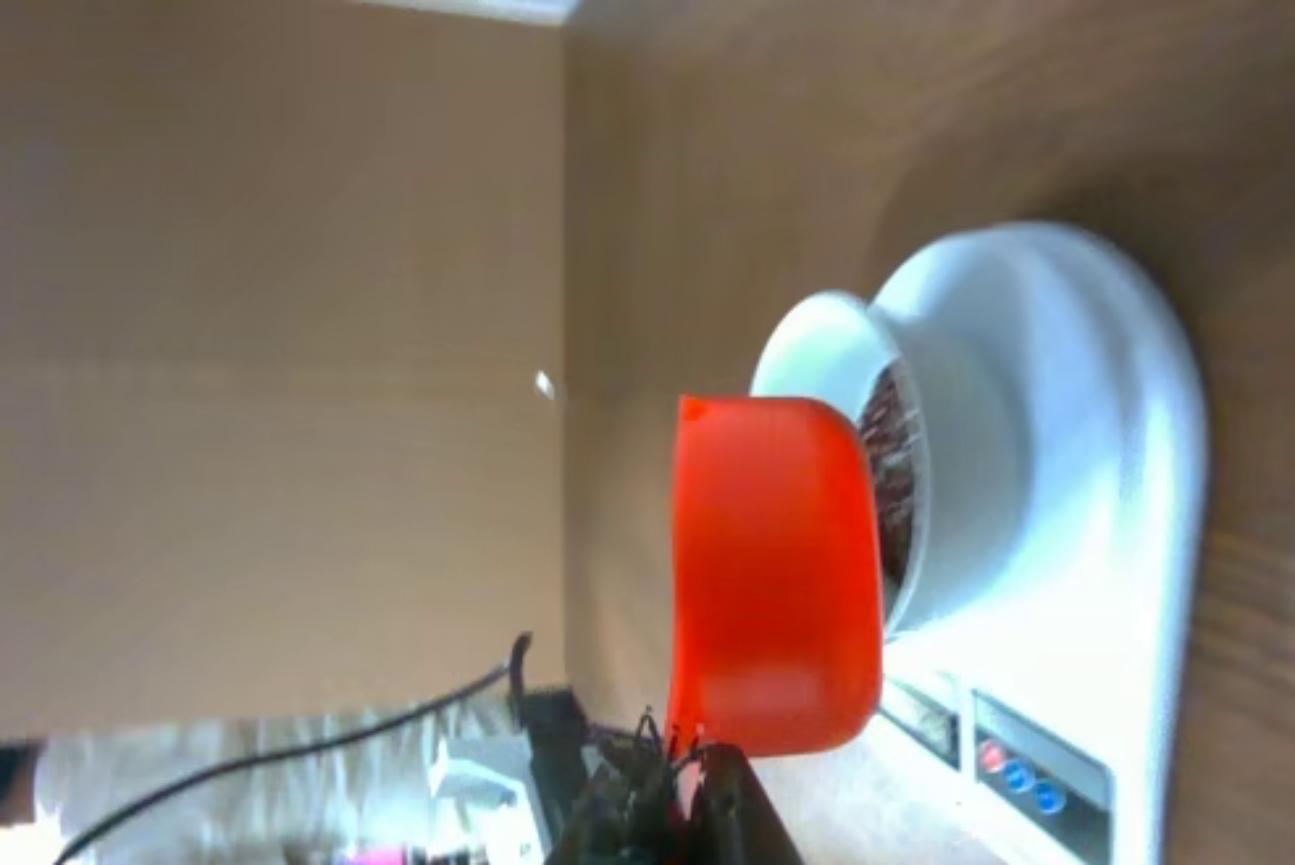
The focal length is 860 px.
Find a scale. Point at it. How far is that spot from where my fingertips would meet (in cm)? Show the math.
Where the fingertips would meet: pixel (689, 785), depth ≈ 9.5 cm
Scale: pixel (1023, 324), depth ≈ 25.9 cm
Ahead = object depth − fingertip depth = 25.9 − 9.5 = 16.4 cm
Right of the fingertips ≈ 10.1 cm
Down from the fingertips ≈ -7.9 cm
Total distance = √(ahead² + right² + down²) = √(16.4² + 10.1² + (-7.9)²) = 20.8 cm
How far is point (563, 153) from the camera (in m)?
1.050
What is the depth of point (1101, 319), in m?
0.240
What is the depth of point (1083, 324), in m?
0.240
